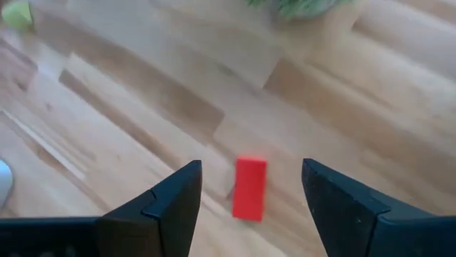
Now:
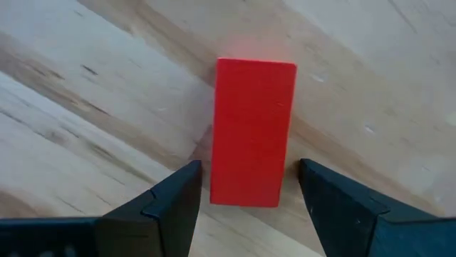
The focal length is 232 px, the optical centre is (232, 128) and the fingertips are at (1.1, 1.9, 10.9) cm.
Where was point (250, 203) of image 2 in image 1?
[249, 217]
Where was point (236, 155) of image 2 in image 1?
[243, 195]
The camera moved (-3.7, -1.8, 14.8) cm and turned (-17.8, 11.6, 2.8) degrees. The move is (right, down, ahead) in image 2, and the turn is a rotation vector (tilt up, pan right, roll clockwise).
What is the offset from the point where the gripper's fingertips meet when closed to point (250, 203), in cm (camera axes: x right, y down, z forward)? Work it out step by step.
Match in image 1: (249, 217)
Lens distortion: small
With the camera's turn undone = (249, 217) rotated by (17.8, -11.6, -2.8) degrees = (204, 141)
Parallax in y = 141 - 203 = -62 px
Pixels from centre = 141 - 128 = 13 px
Depth = (focal length · move down - pixels from centre · move ahead) / parallax = (232 · (-1.8) - 13 · 14.8) / (-62) = (-417.6 - 192.4) / (-62) = -610 / (-62) = 9.8 cm
Right of the camera = (x - centre x) · depth / focal length = (250 - 232) · 9.8 / 232 = 0.8 cm
Down from the camera = (y - centre y) · depth / focal length = (203 - 128) · 9.8 / 232 = 3.2 cm
Offset = (right, down, depth) - fingertips = (0.8, 3.2, 9.8) - (1.1, 1.9, 10.9) = (-0.3, 1.3, -1.1) cm
Between the fingers? yes
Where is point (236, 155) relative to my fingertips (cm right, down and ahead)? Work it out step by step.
Match in image 1: (243, 195)
Lens distortion: small
With the camera's turn undone = (243, 195) rotated by (17.8, -11.6, -2.8) degrees = (197, 122)
Parallax in x = 197 - 236 = -39 px
Pixels from centre = 197 - 232 = -35 px
Depth = (focal length · move right - pixels from centre · move ahead) / parallax = (232 · (-3.7) - (-35) · 14.8) / (-39) = (-858.4 - (-518)) / (-39) = -340.4 / (-39) = 8.7 cm
Right of the camera = (x - centre x) · depth / focal length = (236 - 232) · 8.7 / 232 = 0.1 cm
Down from the camera = (y - centre y) · depth / focal length = (155 - 128) · 8.7 / 232 = 1.0 cm
Offset = (right, down, depth) - fingertips = (0.1, 1.0, 8.7) - (1.1, 1.9, 10.9) = (-1.0, -0.9, -2.2) cm
Between the fingers? maybe
